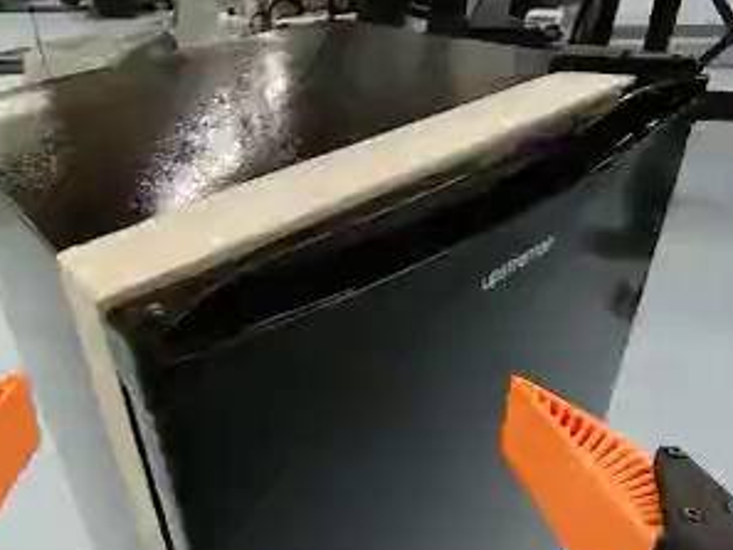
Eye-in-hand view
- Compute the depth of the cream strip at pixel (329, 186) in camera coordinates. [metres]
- 0.301 metres
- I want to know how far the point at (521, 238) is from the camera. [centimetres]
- 35.7 centimetres
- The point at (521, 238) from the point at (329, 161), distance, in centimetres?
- 12.1 centimetres
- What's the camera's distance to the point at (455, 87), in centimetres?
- 45.0 centimetres
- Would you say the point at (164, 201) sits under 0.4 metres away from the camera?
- yes
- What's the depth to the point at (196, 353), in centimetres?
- 22.6 centimetres
